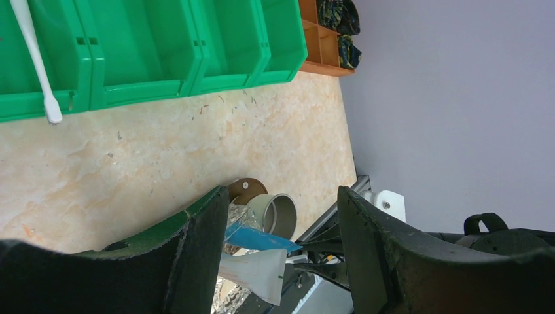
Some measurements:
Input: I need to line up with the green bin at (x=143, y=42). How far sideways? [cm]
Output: left by 18.0 cm
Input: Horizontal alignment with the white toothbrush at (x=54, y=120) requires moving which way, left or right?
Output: left
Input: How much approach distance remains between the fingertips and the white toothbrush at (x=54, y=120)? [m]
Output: 0.102 m
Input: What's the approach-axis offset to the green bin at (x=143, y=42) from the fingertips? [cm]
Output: 26.5 cm
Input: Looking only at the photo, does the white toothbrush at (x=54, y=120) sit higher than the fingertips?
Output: yes
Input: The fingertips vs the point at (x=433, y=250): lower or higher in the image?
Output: higher
